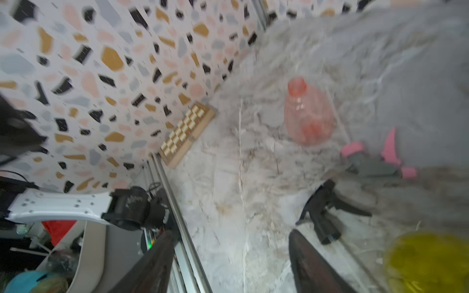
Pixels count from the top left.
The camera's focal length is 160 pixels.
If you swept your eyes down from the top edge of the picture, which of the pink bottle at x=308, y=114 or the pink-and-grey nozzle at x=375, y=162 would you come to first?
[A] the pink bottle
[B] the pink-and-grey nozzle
A
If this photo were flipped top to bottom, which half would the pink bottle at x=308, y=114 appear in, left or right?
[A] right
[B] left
A
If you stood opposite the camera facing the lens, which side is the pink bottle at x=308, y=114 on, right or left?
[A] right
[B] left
B
